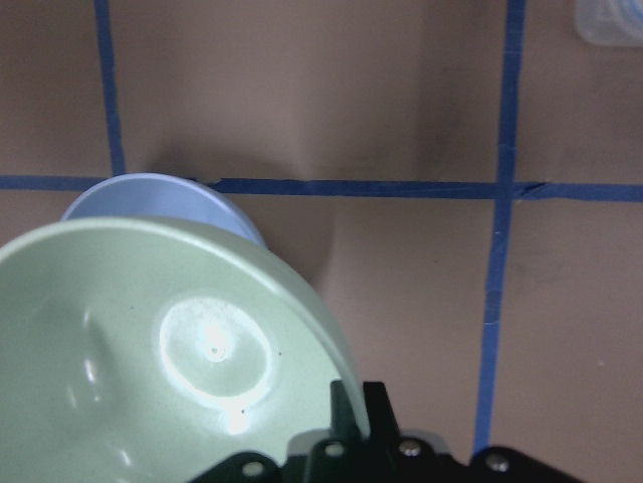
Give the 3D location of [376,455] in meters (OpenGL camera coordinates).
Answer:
(0.013, -0.052, -0.113)

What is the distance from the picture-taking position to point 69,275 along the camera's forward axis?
162 mm

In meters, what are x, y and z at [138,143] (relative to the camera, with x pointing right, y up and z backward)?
(-0.120, 0.063, -0.302)

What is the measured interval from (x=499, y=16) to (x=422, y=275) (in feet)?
0.501

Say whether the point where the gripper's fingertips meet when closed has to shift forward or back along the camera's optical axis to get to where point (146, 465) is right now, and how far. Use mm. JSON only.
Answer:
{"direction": "forward", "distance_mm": 27}

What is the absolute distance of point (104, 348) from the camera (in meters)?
0.184

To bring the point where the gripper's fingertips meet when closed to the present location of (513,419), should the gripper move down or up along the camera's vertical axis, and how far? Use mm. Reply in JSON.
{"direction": "down", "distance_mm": 60}

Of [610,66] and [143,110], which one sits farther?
[143,110]

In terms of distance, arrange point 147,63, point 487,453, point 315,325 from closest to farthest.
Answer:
point 487,453
point 315,325
point 147,63

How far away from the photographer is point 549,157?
0.267 m

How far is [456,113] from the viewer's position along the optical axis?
26.8cm

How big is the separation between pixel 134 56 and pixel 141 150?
0.187 ft

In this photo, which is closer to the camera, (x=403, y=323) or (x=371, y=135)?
(x=371, y=135)

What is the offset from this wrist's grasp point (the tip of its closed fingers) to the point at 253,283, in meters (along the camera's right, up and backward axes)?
(-0.038, 0.042, -0.012)

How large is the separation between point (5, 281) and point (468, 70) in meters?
0.241

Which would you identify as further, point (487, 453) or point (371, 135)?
point (371, 135)

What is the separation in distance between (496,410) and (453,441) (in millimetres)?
37

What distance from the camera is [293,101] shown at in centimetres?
28.1

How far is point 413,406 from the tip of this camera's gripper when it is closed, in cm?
17.3

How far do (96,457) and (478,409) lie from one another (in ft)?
0.765

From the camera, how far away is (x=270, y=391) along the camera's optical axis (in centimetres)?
19.3

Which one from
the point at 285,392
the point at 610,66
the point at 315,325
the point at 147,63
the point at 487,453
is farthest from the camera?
the point at 147,63

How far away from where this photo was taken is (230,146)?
293mm

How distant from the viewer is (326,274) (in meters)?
0.304

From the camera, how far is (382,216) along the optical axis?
0.949 feet

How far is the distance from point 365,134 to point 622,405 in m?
0.236

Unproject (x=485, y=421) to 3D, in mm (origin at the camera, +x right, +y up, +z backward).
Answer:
(108, -120, -312)
